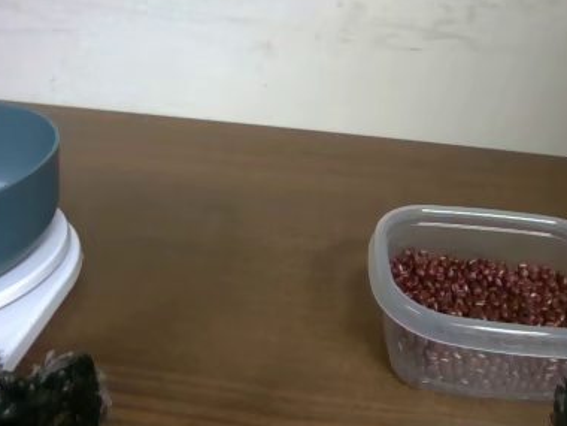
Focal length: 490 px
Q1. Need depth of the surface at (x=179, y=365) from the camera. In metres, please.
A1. Maybe 0.303 metres.

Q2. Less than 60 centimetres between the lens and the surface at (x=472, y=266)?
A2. yes

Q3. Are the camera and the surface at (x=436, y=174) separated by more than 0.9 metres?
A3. no

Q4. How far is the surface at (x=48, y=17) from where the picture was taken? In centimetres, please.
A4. About 58.7 centimetres from the camera.

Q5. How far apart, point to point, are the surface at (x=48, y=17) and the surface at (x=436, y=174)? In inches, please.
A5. Best guess: 19.1 inches.

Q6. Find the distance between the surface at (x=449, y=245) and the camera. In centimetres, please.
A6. That's 32.9 centimetres.

